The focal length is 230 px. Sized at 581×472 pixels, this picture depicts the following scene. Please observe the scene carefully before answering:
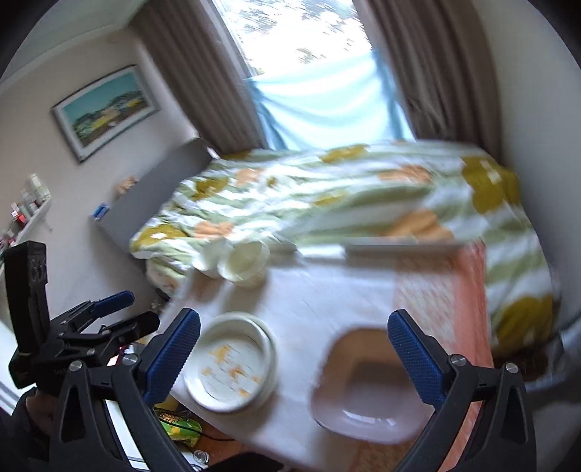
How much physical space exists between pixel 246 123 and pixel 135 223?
1.043m

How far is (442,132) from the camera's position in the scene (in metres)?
0.975

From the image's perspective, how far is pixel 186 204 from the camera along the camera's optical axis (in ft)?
4.223

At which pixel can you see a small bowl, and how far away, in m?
(245, 263), 0.517 m

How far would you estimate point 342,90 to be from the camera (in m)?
1.224

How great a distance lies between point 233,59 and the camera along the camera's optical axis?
116.7 centimetres

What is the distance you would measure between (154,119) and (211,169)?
25.52 inches

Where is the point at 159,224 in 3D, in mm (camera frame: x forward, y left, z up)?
(1151, 761, 73)

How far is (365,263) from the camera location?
413 millimetres

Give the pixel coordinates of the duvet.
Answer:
(328,195)

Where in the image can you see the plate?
(229, 368)

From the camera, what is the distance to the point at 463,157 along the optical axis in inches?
30.07

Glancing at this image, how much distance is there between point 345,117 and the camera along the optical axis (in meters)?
1.346

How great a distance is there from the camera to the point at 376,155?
1.002 metres

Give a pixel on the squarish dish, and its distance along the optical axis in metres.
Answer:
[365, 386], 0.253 metres

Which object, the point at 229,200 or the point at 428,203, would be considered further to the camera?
the point at 229,200

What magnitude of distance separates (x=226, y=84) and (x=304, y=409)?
1.732 meters

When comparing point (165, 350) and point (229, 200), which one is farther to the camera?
point (229, 200)

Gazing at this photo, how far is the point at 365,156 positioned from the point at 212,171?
107.7 cm

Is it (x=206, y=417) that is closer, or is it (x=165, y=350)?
(x=165, y=350)

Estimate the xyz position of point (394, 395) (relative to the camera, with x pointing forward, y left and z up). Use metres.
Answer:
(0.225, -0.142, -0.215)
